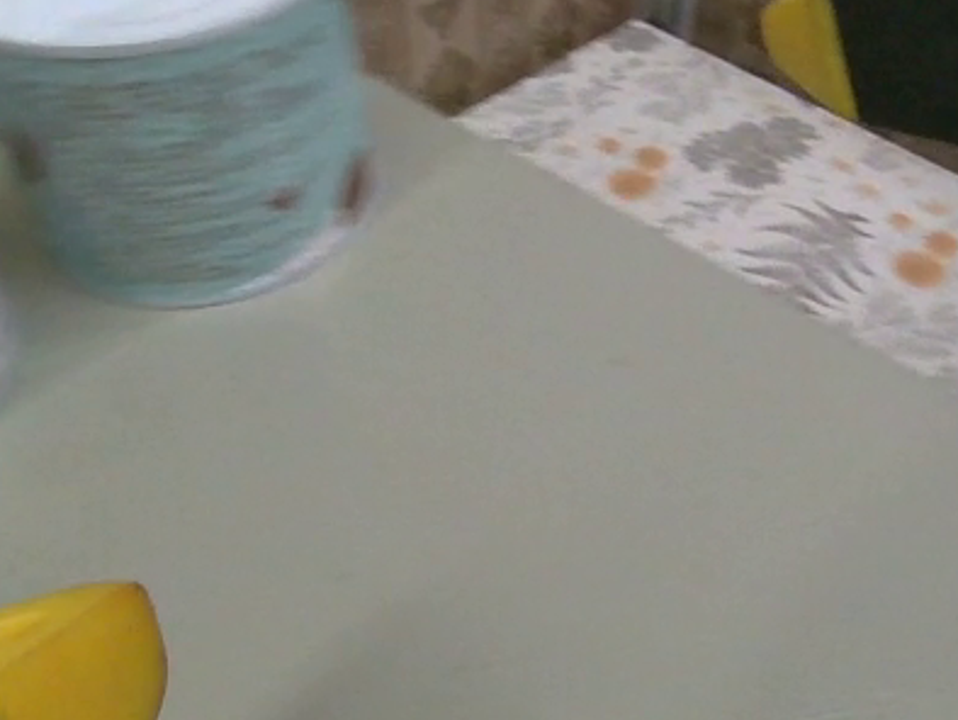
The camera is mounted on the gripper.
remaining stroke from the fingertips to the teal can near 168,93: 90 millimeters
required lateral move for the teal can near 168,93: left
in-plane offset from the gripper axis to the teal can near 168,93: left: 79 millimeters; up: 29 millimeters
